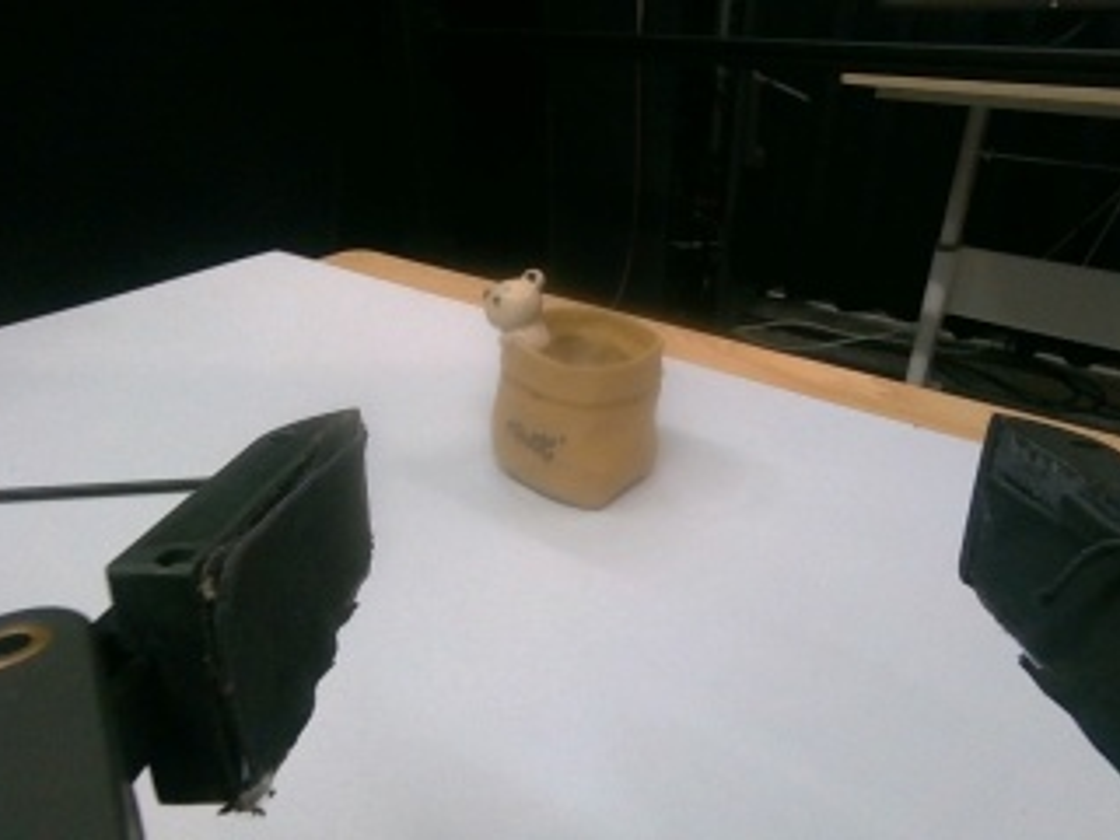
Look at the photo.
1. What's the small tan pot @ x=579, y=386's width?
3.1 inches
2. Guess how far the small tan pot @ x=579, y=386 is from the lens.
13.2 inches
